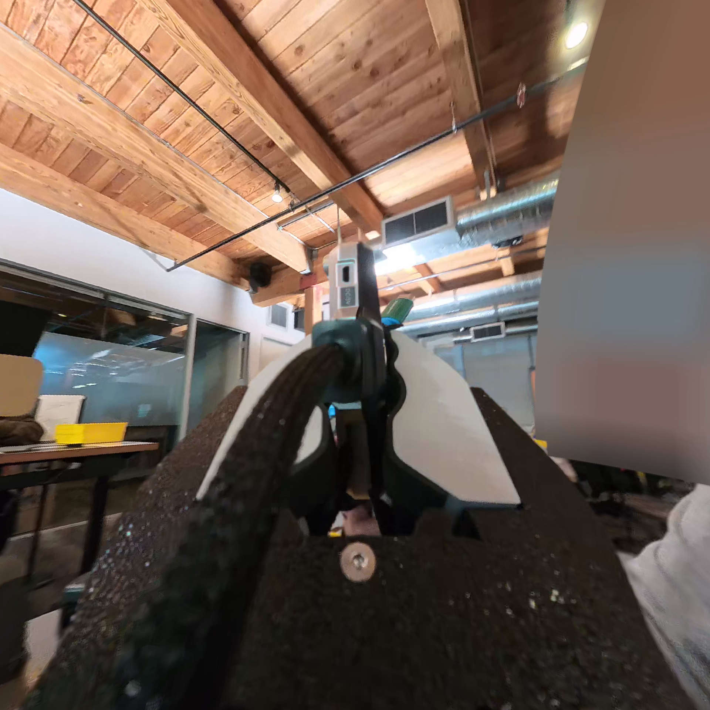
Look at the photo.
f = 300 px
The yellow tray at (x=90, y=432) is at a depth of 1.565 metres.
Of the spot at (x=87, y=61) and the silver adapter block at (x=345, y=280), the lower depth value goes to the silver adapter block at (x=345, y=280).
Looking through the camera, the spot at (x=481, y=432) is about 0.078 metres away.
